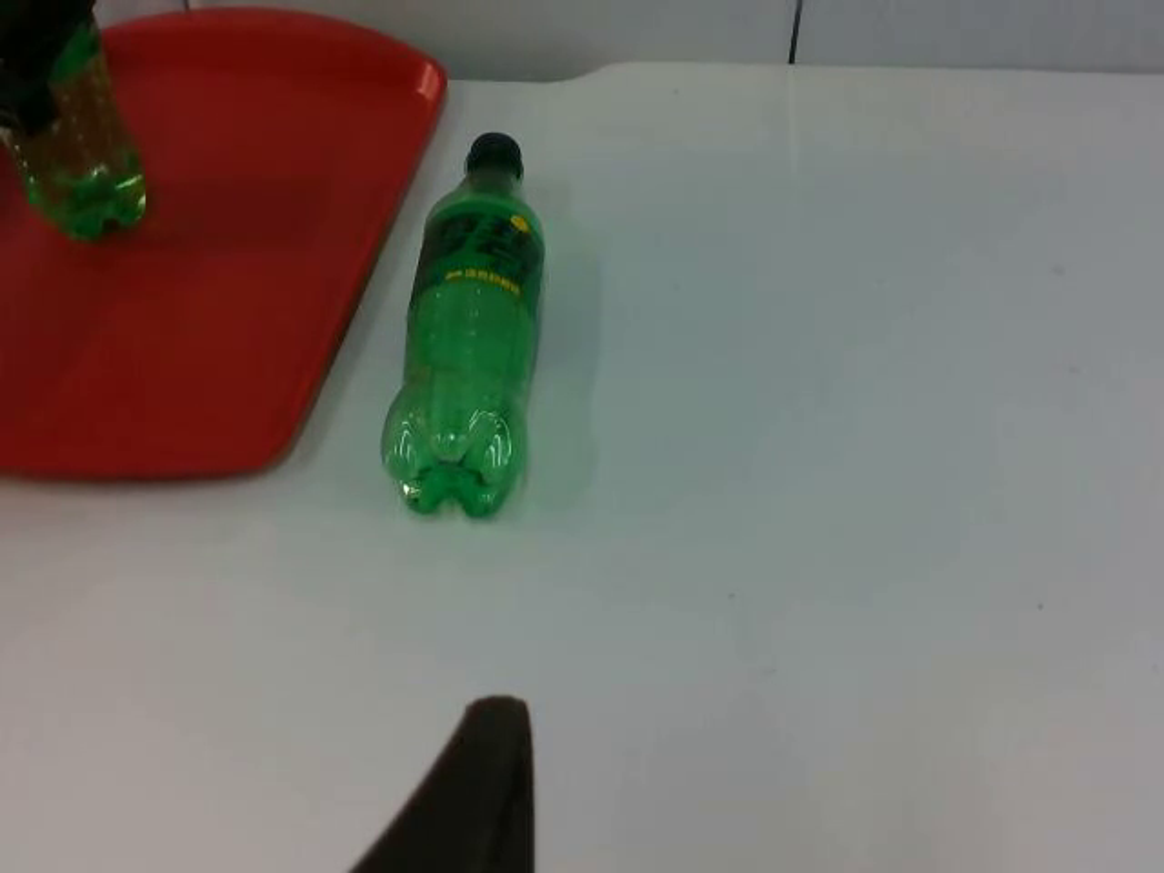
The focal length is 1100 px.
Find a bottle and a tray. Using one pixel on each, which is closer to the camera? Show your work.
Bottle: pixel (455, 428), depth ≈ 46.2 cm
Tray: pixel (168, 350), depth ≈ 55.5 cm
Comparison: 46.2 < 55.5
Closer: bottle
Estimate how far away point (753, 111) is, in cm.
69.4
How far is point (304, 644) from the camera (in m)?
0.45
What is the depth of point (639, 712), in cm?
42.7
